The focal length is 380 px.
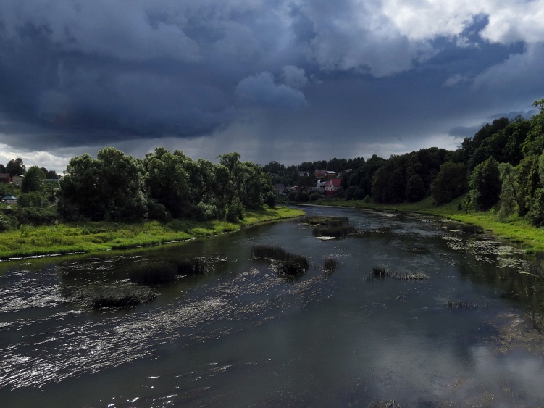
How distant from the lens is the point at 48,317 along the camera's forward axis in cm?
1999

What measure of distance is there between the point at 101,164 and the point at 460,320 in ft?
165

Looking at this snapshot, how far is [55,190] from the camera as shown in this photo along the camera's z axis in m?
53.6

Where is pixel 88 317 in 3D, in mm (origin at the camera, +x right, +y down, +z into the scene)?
(-9349, 5866, 20006)

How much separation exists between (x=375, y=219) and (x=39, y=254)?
5919cm

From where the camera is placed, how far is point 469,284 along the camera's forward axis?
25.1m

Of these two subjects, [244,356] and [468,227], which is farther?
[468,227]

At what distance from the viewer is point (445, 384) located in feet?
40.0

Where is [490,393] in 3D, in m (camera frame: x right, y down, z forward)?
(7.15, 6.18, 11.43)

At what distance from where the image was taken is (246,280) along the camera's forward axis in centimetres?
2785

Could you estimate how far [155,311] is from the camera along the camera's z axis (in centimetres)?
2087

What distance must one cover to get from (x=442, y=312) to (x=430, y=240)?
92.8 ft

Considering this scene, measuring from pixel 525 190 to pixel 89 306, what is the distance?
62727mm

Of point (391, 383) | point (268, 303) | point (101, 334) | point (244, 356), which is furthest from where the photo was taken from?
point (268, 303)

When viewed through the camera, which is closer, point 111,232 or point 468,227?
point 111,232

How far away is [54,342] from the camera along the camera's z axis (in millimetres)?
16945

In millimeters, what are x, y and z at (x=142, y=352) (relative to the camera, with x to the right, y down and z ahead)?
(-5315, 6175, 15798)

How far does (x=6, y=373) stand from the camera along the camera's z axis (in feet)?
46.8

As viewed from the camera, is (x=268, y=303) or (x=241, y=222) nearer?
(x=268, y=303)

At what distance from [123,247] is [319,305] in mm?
28189

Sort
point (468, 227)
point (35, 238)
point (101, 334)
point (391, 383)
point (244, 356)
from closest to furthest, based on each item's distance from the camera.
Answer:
point (391, 383)
point (244, 356)
point (101, 334)
point (35, 238)
point (468, 227)

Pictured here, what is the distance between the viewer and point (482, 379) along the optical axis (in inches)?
486

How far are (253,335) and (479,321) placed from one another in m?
11.4
